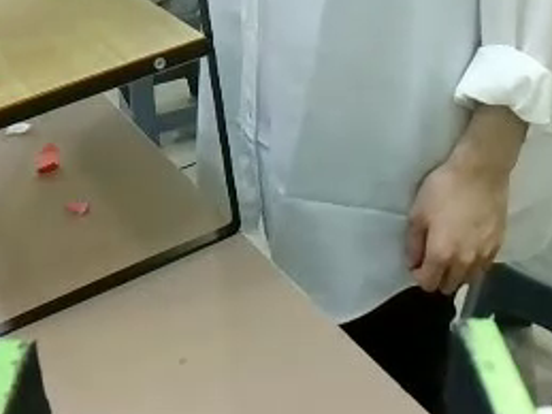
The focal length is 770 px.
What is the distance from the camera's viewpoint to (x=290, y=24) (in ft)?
1.94

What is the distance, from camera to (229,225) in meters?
0.59

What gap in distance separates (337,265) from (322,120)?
14.4 centimetres

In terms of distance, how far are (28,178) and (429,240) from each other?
1.184 ft

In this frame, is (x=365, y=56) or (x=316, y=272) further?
(x=316, y=272)

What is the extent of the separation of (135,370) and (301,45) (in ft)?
0.92

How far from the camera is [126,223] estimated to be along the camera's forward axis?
0.61 meters

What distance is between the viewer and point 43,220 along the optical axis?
62.0 cm

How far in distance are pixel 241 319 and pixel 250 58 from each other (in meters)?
0.23

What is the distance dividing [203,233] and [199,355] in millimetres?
127

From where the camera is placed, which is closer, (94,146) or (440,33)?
(440,33)

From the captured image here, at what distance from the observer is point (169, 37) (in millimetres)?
503

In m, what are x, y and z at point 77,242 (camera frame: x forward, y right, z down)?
(0.595, -0.156, 0.029)

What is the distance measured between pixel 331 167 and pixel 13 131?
334 millimetres

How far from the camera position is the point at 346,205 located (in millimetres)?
657

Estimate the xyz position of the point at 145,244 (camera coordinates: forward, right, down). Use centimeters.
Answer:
(58.5, -9.9, 2.9)

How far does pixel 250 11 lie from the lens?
610 mm

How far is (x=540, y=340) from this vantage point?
1.42 metres

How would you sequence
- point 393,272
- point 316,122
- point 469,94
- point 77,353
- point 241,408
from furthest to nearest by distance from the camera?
1. point 393,272
2. point 316,122
3. point 469,94
4. point 77,353
5. point 241,408

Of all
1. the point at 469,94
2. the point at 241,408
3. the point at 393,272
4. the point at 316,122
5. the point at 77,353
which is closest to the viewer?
the point at 241,408

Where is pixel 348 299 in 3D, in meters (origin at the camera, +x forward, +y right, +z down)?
(0.707, 0.067, 0.086)

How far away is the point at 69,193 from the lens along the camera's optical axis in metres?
0.65

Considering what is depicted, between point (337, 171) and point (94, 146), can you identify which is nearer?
point (337, 171)
